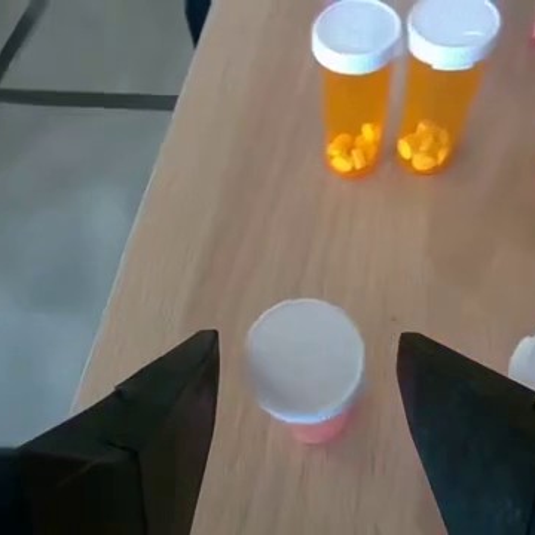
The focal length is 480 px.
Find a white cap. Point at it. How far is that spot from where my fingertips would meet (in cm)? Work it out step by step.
Where the fingertips would meet: at (318, 355), depth: about 11.0 cm
White cap: at (357, 27), depth: about 14.2 cm
Ahead = object depth - fingertip depth = 14.2 - 11.0 = 3.2 cm
Right of the fingertips: about 1.5 cm
Down from the fingertips: about -9.2 cm
Straight-line distance = sqrt(ahead^2 + right^2 + down^2) = sqrt(3.2^2 + 1.5^2 + (-9.2)^2) = 9.9 cm
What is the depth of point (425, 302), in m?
0.164
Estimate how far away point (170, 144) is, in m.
0.210
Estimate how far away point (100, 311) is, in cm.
127.2
